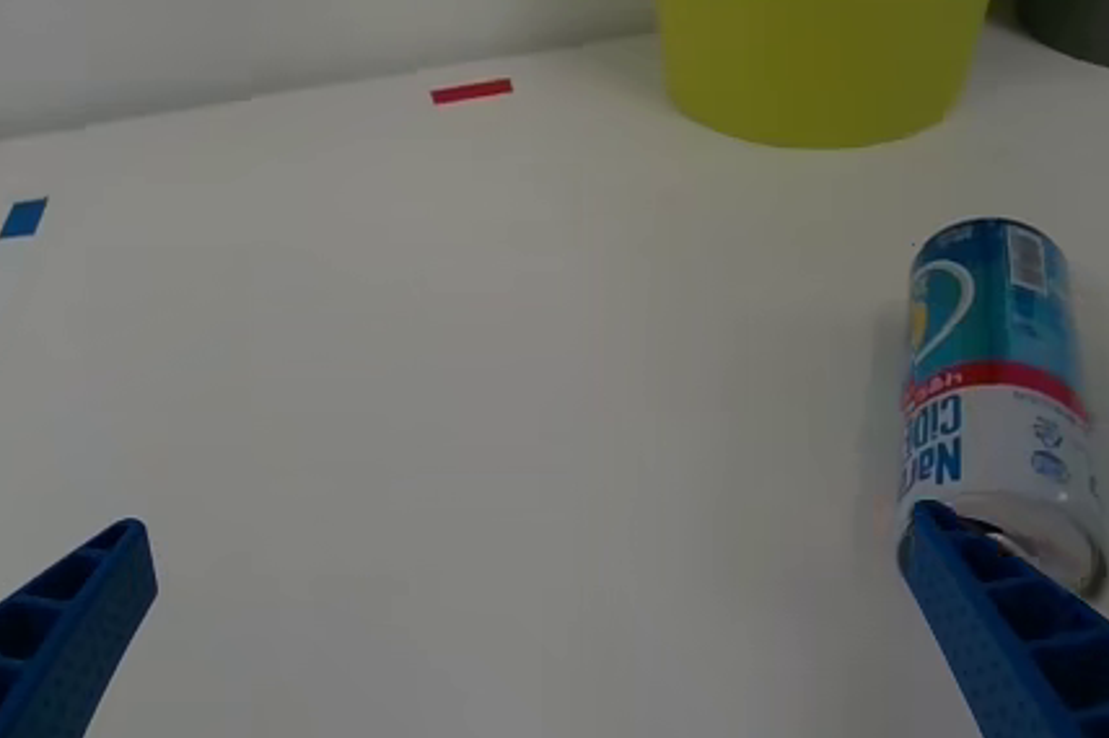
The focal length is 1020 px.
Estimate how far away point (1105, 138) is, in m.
0.477
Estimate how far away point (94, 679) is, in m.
0.120
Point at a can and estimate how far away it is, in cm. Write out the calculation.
Location: (998, 392)
Endpoints: (903, 424), (1083, 401)
Size in pixels = sqrt((1083 - 903)**2 + (424 - 401)**2) = 181 px
True size ~ 5.0 cm
Depth = focal length * true size / size in pixels = 1020 * 5.0 / 181 = 28.2 cm
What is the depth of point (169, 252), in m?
0.481
